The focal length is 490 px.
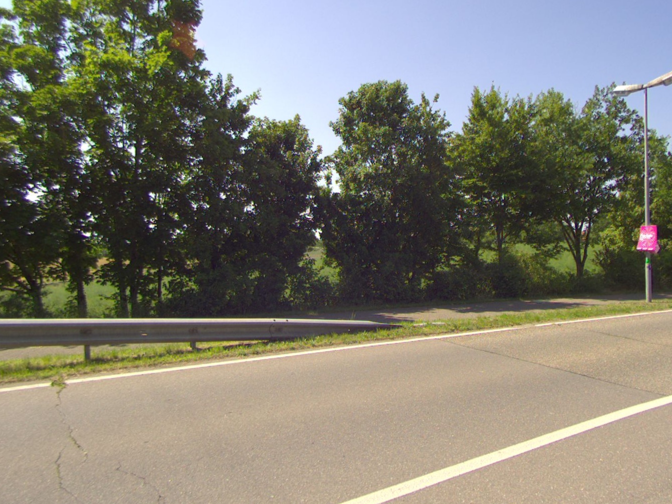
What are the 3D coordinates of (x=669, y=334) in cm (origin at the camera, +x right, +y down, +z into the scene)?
(569, 135, 858)

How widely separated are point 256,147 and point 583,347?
418 inches

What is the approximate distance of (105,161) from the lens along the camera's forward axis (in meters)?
12.3

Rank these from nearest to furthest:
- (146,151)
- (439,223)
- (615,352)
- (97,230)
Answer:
1. (615,352)
2. (146,151)
3. (97,230)
4. (439,223)

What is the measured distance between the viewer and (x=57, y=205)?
38.4 feet

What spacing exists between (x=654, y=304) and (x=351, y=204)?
8737 mm

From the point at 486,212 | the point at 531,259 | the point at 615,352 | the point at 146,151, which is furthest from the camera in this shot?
the point at 486,212

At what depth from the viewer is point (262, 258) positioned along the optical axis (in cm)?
1410

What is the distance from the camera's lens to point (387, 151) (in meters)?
15.8

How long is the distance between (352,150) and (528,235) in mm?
10525

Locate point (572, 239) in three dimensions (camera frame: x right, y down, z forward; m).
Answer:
(11.82, -0.62, 24.91)

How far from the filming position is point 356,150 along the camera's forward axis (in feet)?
50.6

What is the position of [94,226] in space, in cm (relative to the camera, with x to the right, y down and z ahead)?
(-691, -70, 1389)

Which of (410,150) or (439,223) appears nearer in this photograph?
(410,150)

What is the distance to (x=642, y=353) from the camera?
7.05 meters

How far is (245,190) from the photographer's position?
14367 mm

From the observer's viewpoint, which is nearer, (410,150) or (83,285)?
(83,285)

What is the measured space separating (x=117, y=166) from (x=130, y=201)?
1252 millimetres

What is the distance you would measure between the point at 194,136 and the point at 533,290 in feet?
45.5

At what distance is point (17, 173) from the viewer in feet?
38.2

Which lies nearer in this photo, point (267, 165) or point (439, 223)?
point (267, 165)

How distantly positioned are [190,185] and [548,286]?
46.5 ft

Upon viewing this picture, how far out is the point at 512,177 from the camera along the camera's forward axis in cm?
2108
